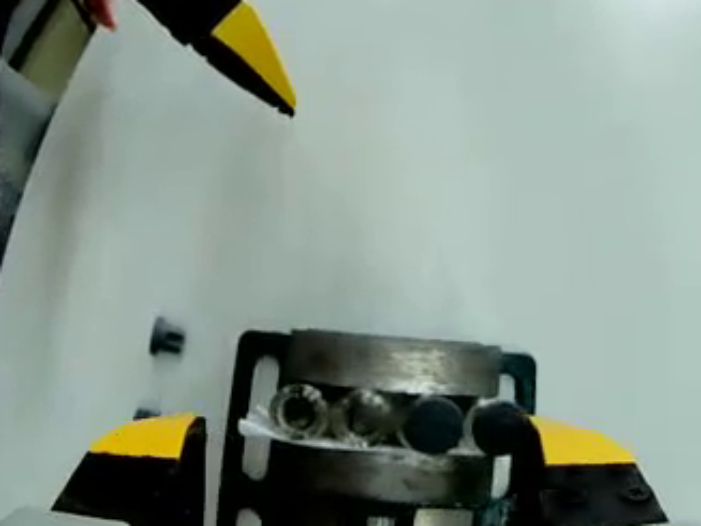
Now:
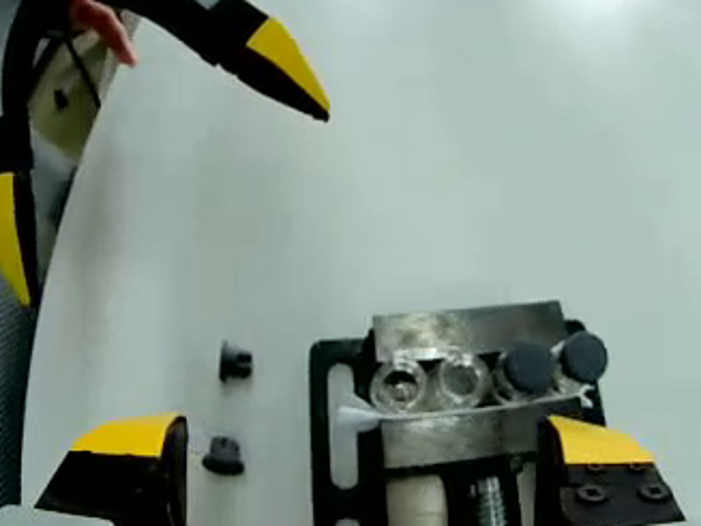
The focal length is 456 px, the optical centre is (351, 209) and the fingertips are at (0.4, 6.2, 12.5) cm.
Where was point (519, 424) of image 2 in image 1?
[418, 472]
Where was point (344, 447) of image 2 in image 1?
[257, 441]
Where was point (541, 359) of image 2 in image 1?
[448, 424]
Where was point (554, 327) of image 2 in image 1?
[482, 377]
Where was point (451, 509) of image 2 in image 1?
out of view
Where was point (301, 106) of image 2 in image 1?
[267, 98]
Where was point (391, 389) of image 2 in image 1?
[289, 413]
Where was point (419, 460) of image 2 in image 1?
[310, 484]
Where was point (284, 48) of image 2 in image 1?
[252, 38]
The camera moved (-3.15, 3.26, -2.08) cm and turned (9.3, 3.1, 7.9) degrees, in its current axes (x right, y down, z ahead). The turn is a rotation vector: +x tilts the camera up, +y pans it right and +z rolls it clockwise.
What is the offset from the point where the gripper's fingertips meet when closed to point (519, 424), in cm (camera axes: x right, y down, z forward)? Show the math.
Same point in image 1: (418, 472)
Lens distortion: significant, but it mostly cancels in the depth
Corrected for the turn = (418, 472) rotated by (-9.3, -3.1, -7.9) degrees = (444, 567)
Disparity in y = 567 − 424 = 143 px
Pixels from centre = 567 − 209 = 358 px
Depth = (focal length × move down − pixels from centre × move ahead) ÷ disparity = (456 × 3.26 − 358 × (-2.08)) ÷ 143 = (1486.56 − (-744.64)) ÷ 143 = 2231.2 ÷ 143 = 15.6 cm
Right of the camera ≈ 6.7 cm
Down from the camera ≈ 8.3 cm
From the fingertips = (right, down, depth) − fingertips = (6.7, 8.3, 15.6) − (0.4, 6.2, 12.5) = (6.3, 2.1, 3.1) cm
Between the fingers? no
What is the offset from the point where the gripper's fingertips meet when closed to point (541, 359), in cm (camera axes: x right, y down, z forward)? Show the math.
Same point in image 1: (448, 424)
Lens distortion: significant, but it mostly cancels in the depth
Corrected for the turn = (448, 424) rotated by (-9.3, -3.1, -7.9) degrees = (467, 503)
Disparity in y = 503 − 359 = 144 px
Pixels from centre = 503 − 209 = 294 px
Depth = (focal length × move down − pixels from centre × move ahead) ÷ disparity = (456 × 3.26 − 294 × (-2.08)) ÷ 144 = (1486.56 − (-611.52)) ÷ 144 = 2098.08 ÷ 144 = 14.6 cm
Right of the camera ≈ 6.8 cm
Down from the camera ≈ 5.3 cm
From the fingertips = (right, down, depth) − fingertips = (6.8, 5.3, 14.6) − (0.4, 6.2, 12.5) = (6.4, -0.9, 2.1) cm
Between the fingers? no
